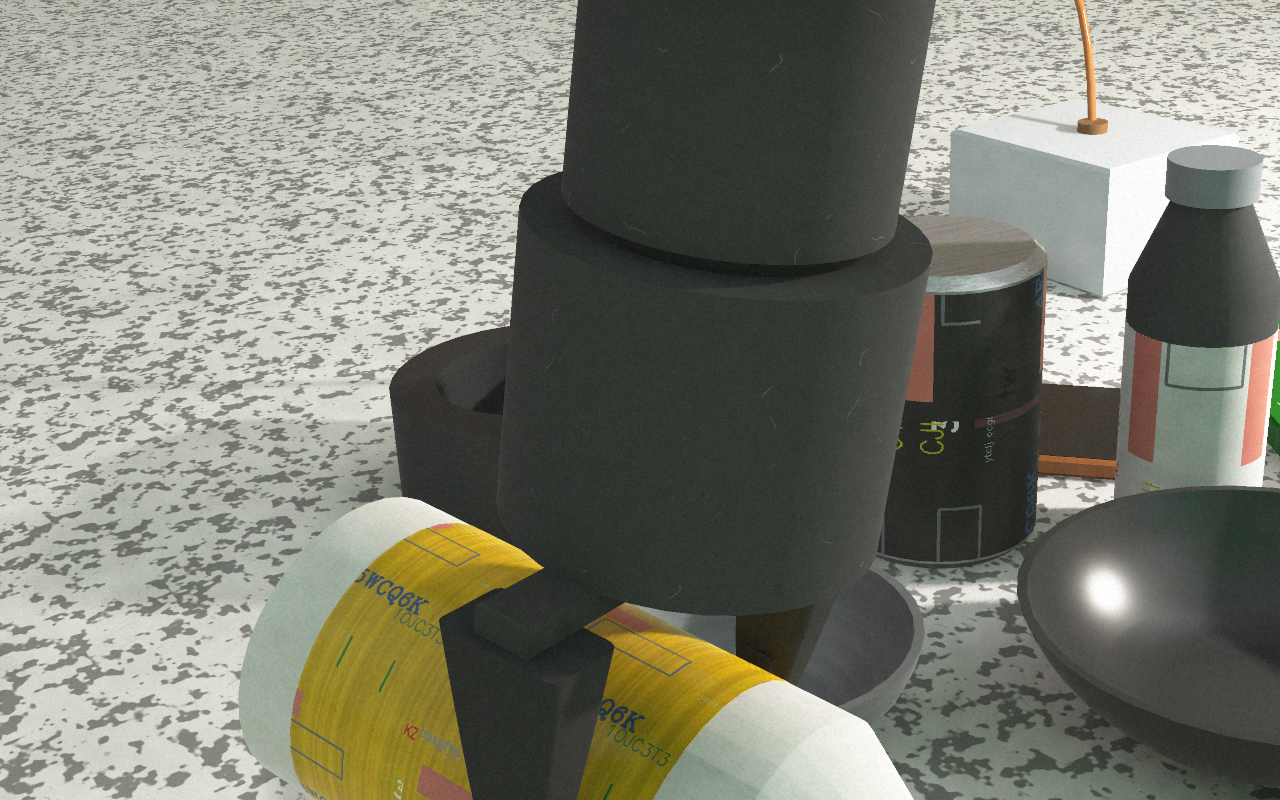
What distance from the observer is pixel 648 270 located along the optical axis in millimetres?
248

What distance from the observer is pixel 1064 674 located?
481 millimetres

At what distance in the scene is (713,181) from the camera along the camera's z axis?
0.242 metres

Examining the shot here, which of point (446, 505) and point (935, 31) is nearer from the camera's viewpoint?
point (446, 505)

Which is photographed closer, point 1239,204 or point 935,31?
point 1239,204

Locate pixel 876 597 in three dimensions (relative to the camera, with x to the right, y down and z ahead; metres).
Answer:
(0.074, 0.062, 0.536)

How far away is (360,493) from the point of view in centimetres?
68.6

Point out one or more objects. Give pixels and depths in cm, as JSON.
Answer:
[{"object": "can", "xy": [970, 400], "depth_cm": 57.5}]

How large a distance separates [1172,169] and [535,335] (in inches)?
14.09

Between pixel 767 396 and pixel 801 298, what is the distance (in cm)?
1.5

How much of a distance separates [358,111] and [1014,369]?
0.802 m

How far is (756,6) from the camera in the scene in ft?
0.758

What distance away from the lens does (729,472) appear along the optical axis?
0.253 m

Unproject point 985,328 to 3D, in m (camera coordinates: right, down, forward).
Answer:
(0.115, -0.024, 0.566)

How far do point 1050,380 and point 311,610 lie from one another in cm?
49.2

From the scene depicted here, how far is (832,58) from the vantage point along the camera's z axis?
0.773 feet

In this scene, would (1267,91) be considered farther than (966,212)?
Yes

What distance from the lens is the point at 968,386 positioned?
57.3 cm
